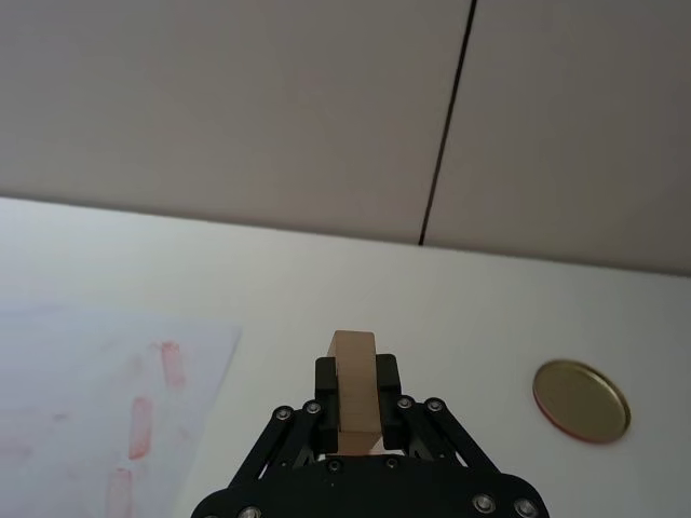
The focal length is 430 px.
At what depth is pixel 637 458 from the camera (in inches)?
12.09

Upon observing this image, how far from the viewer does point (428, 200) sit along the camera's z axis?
443 millimetres

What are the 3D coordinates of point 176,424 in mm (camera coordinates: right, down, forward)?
(-122, 118, 300)

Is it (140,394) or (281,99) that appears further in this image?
(281,99)

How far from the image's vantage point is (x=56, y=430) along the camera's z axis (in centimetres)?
29.2

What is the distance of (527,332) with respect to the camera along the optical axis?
383mm

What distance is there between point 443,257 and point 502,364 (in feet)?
0.44

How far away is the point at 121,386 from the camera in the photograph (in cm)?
31.9

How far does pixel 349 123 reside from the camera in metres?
0.40

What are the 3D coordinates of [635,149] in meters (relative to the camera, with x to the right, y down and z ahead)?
(0.266, -0.101, 0.389)

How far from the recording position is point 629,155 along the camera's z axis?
1.288 feet

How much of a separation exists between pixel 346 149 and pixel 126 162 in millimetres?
235

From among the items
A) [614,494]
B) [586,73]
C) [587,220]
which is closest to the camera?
[614,494]

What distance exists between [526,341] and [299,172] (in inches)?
10.64

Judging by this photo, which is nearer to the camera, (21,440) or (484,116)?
(21,440)

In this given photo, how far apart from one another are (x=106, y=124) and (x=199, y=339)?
245mm

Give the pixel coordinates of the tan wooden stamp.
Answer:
(355, 392)

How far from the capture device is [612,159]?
1.300ft

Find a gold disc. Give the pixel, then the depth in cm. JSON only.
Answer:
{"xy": [582, 400], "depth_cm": 33.2}
